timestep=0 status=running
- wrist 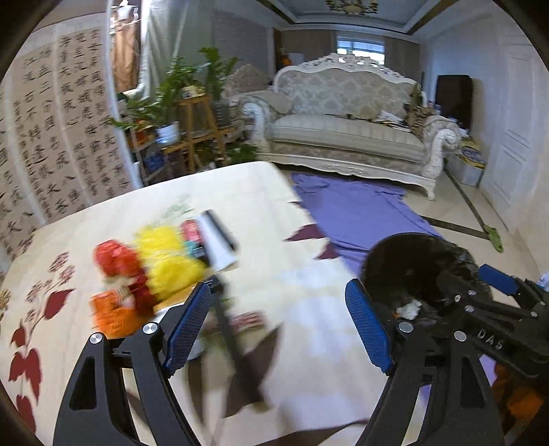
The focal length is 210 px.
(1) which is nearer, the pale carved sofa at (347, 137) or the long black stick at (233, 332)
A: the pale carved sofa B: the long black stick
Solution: B
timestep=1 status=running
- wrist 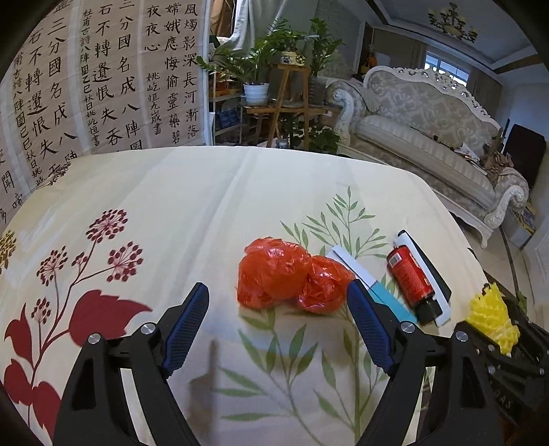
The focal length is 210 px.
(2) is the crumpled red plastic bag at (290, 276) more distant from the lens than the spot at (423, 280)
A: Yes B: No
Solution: B
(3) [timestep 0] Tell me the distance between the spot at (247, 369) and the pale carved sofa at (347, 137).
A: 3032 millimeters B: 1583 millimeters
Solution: B
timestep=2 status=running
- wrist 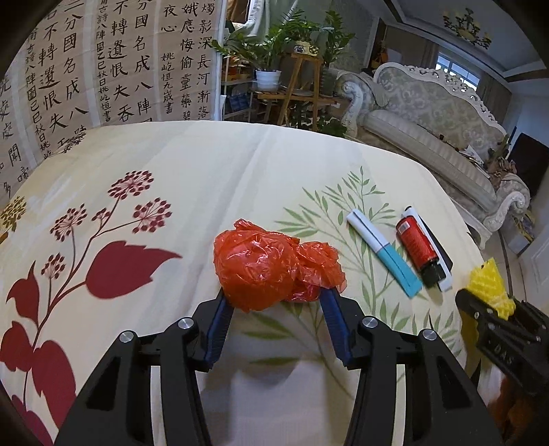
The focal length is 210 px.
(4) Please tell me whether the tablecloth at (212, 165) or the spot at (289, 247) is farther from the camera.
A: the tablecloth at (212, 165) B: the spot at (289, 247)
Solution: A
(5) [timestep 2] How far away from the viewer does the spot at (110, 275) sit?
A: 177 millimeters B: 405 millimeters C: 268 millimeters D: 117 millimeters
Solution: D
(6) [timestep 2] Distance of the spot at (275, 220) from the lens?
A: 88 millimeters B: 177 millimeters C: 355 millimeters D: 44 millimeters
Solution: B
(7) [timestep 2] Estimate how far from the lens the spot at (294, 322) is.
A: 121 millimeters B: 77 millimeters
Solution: A
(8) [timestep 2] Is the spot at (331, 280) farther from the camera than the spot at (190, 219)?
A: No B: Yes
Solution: A
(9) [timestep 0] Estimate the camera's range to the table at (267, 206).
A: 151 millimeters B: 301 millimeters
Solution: B
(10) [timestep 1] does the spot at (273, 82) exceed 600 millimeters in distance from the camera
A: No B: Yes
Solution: B
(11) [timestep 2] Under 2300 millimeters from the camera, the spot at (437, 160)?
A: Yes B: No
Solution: A
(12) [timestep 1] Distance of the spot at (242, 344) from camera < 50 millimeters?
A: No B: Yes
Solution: A
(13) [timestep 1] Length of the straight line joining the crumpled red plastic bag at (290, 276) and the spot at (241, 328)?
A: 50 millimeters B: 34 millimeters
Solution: A
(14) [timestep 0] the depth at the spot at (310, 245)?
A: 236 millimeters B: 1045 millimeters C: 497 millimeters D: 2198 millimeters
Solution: A
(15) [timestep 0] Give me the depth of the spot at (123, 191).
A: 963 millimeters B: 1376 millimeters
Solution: A
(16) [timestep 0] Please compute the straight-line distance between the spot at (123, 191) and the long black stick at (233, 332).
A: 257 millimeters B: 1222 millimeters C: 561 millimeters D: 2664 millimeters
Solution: B
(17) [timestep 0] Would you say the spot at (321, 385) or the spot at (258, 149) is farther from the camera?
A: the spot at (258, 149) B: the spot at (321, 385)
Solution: A
